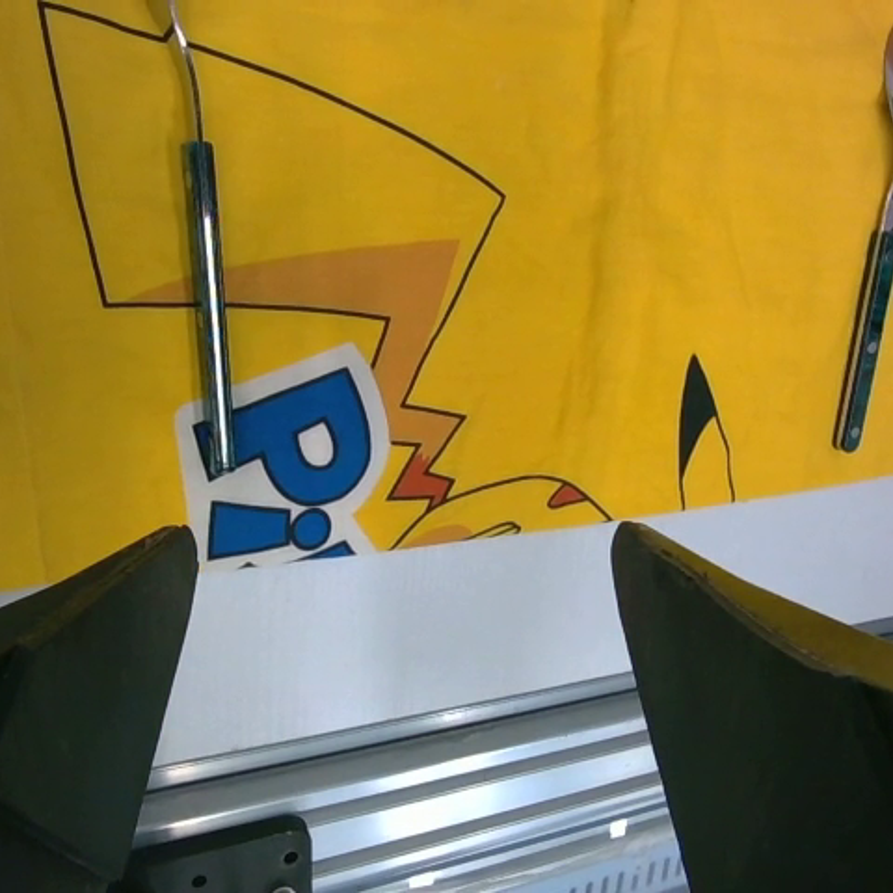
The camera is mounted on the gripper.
Where the spoon near column 880, row 261 is the reference, is the fork near column 205, row 279 right or left of it in the photo?
Left
To reach where the fork near column 205, row 279 sits, must the spoon near column 880, row 261 move closer to the camera or farther from the camera?
Closer
